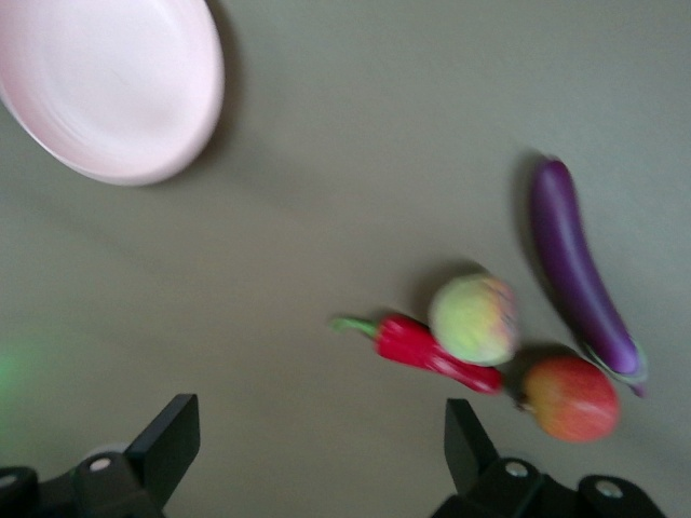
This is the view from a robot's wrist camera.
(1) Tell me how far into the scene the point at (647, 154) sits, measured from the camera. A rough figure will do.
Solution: 13 inches
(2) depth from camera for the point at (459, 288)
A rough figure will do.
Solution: 14 inches
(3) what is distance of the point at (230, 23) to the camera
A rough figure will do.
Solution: 13 inches
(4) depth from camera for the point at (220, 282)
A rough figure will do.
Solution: 17 inches
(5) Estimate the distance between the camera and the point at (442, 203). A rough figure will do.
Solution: 15 inches
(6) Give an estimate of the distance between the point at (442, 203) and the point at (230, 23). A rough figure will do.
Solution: 9 inches
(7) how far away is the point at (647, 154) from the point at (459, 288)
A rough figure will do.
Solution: 7 inches
